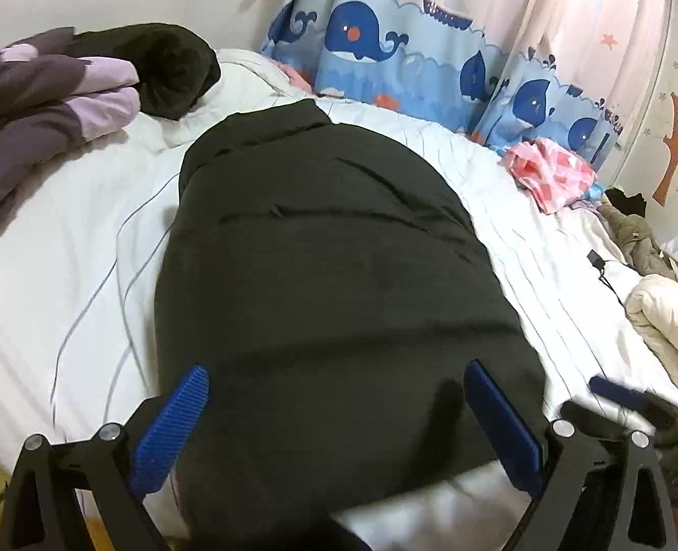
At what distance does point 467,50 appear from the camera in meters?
0.888

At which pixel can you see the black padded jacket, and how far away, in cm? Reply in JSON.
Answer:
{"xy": [330, 293], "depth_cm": 14.0}

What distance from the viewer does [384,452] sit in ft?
0.321

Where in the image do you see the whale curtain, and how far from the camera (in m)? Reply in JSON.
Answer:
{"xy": [412, 52], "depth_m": 0.904}

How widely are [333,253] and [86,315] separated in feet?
0.739

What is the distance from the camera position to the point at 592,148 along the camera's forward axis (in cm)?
105.3

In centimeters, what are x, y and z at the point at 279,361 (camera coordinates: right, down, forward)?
(-2.3, 3.4, 11.8)

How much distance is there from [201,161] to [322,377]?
0.790 ft

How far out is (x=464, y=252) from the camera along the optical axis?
0.202 m

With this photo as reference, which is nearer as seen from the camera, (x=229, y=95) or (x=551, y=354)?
(x=551, y=354)

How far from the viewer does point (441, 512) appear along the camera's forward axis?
0.184 m

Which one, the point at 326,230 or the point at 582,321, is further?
the point at 582,321

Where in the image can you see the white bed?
(53, 293)

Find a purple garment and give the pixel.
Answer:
(27,114)

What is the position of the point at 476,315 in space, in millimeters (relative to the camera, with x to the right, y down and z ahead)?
(69, 20, 146)

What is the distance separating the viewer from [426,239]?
0.188 meters

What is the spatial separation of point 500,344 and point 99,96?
0.478 metres

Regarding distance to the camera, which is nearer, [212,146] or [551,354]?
[212,146]

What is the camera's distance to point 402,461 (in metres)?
0.098

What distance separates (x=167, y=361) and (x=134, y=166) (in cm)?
38.8

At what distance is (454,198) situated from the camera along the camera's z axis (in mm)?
271
